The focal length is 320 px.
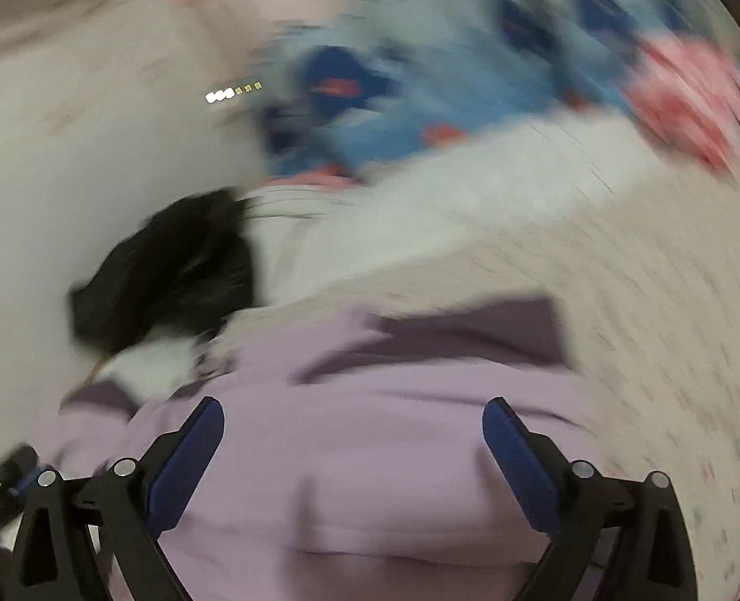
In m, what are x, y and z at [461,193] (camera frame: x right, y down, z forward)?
(0.174, -0.201, 0.565)

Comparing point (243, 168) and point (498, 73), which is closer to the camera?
point (498, 73)

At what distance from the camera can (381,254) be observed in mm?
578

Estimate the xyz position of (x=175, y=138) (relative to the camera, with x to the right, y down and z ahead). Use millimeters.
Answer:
(-736, -640, 960)

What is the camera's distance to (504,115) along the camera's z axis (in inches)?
28.24

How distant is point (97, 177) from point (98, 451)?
887 millimetres

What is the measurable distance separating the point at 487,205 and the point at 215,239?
1.841 ft

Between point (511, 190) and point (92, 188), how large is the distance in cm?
113.7

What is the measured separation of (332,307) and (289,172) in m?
0.680

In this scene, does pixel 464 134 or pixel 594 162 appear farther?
pixel 464 134

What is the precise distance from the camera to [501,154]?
568 millimetres

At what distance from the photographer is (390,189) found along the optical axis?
28.06 inches

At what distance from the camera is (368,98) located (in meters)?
0.746

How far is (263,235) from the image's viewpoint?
2.425 feet

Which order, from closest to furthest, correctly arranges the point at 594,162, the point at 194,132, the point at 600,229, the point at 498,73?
the point at 600,229 < the point at 594,162 < the point at 498,73 < the point at 194,132

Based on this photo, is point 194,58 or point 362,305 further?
point 194,58

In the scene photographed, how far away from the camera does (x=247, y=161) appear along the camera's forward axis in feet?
3.388

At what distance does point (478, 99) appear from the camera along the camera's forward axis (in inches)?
27.85

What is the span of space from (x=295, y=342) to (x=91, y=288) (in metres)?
0.629

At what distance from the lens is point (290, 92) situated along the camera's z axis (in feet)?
2.480

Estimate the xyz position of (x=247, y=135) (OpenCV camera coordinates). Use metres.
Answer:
(-0.426, -0.597, 0.979)

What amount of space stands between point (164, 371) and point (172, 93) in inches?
41.56

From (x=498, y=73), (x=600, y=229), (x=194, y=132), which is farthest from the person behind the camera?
(x=194, y=132)
